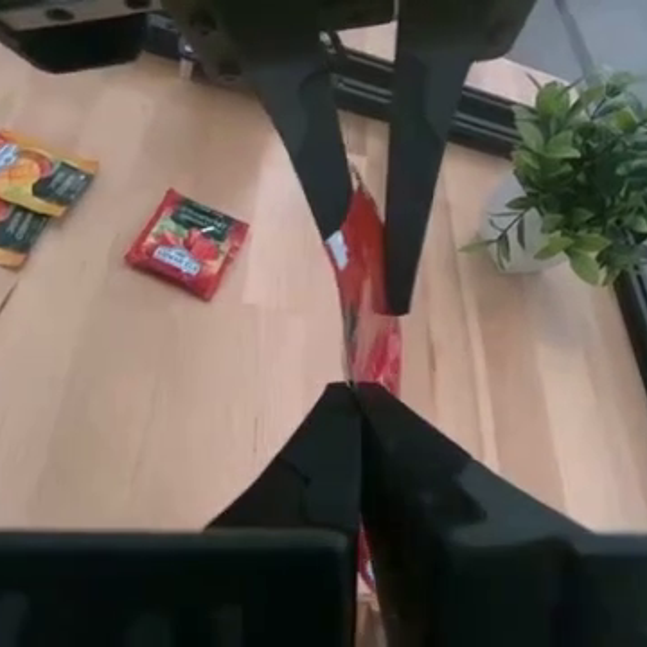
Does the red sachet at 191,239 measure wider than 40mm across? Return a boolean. True
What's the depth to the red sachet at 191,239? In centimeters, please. 41.7
